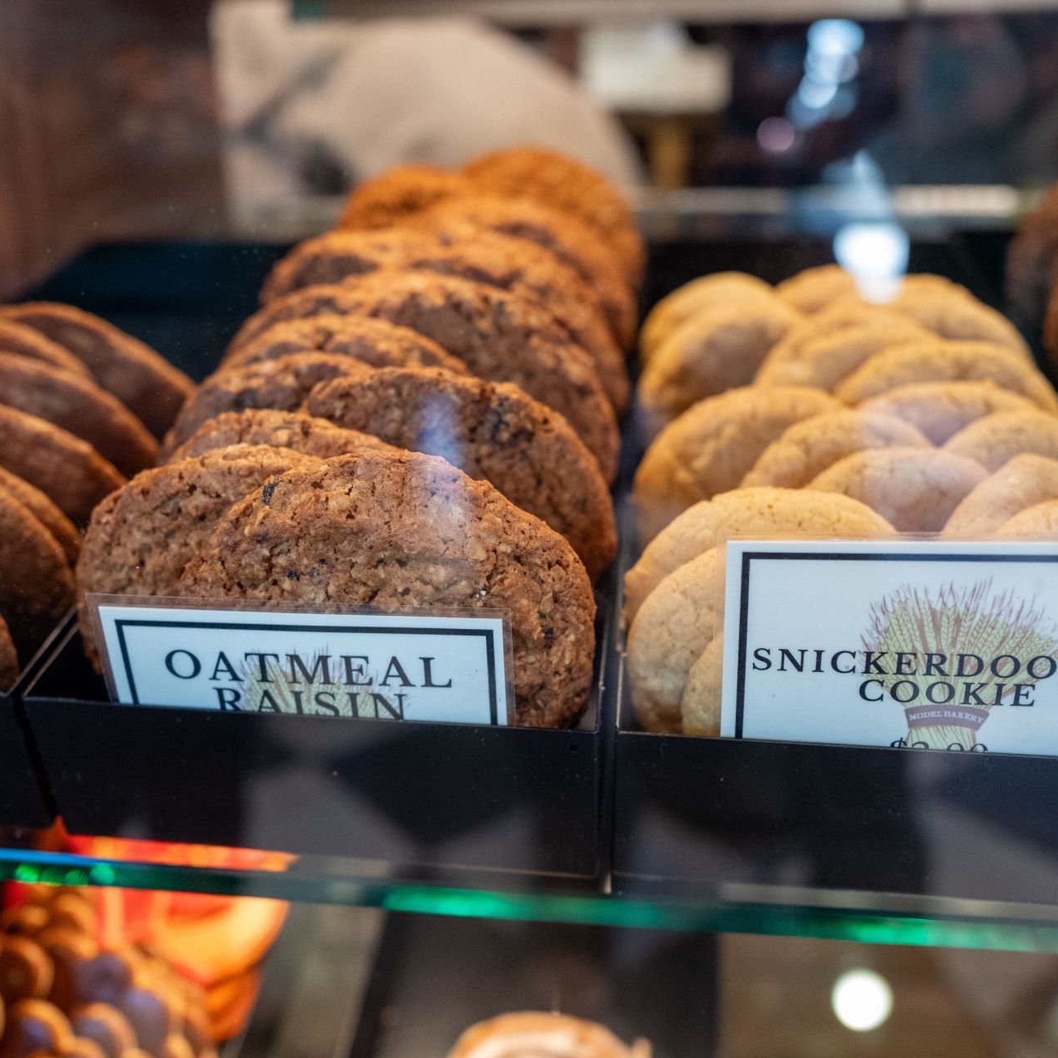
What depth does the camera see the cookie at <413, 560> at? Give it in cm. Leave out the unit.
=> 33.7
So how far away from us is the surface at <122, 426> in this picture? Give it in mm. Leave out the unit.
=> 452
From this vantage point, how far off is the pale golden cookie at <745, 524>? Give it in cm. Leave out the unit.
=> 36.8
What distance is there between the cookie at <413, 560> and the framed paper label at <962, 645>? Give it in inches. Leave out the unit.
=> 4.9
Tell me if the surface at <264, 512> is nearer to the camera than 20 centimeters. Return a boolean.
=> false
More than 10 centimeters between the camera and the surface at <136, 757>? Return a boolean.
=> true
